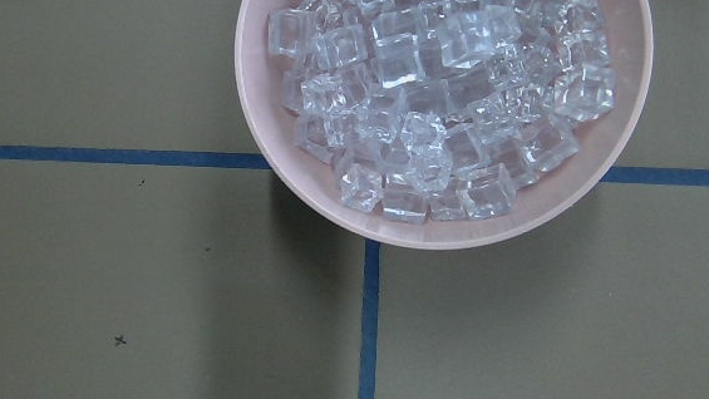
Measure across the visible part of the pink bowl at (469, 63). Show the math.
Real size ≈ 20.5 cm
Edges: (235, 63), (650, 63)
Apparent size = 650 - 235 = 415 px
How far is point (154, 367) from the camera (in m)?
0.389
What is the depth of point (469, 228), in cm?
30.3
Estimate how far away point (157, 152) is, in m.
0.402
